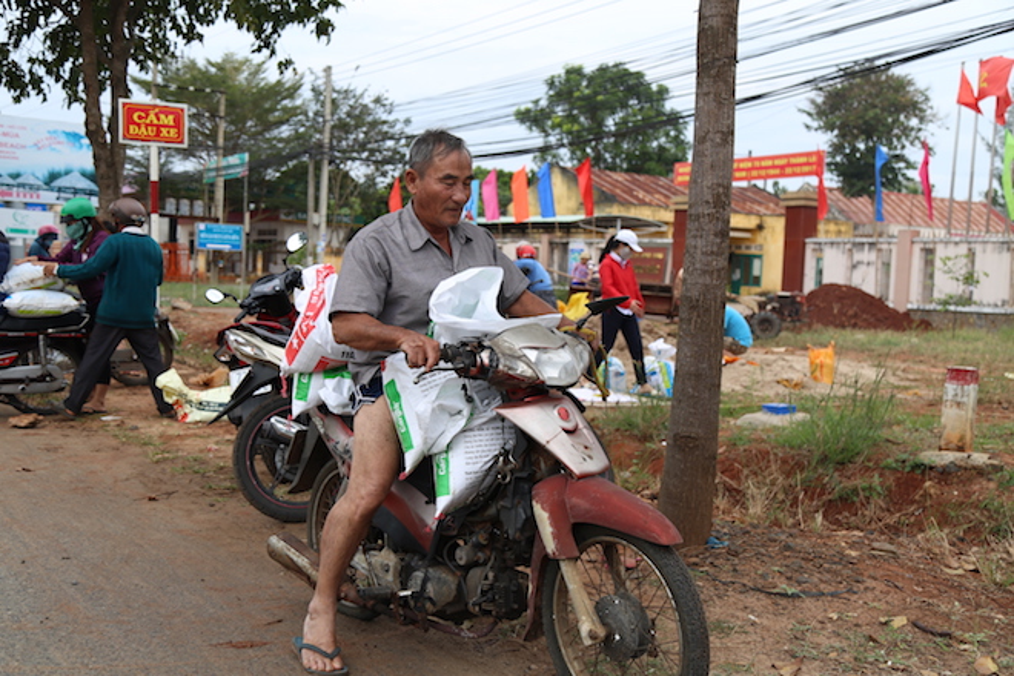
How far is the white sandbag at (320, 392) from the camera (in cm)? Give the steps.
Edge pixels: (291, 393), (355, 393)
Actual size ≈ 26.2 cm
Size in the image = 355 - 291 = 64 px
Focal length ≈ 920 px
Distance from the camera = focal length * actual size / size in the image = 920 * 26.2 / 64 = 376.6 cm
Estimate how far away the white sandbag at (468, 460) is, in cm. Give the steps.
Edge pixels: (435, 497), (513, 427)
Actual size ≈ 34.5 cm
Size in the image = sqrt((513 - 435)^2 + (497 - 427)^2) = 105 px
Distance from the camera = focal length * actual size / size in the image = 920 * 34.5 / 105 = 302.3 cm
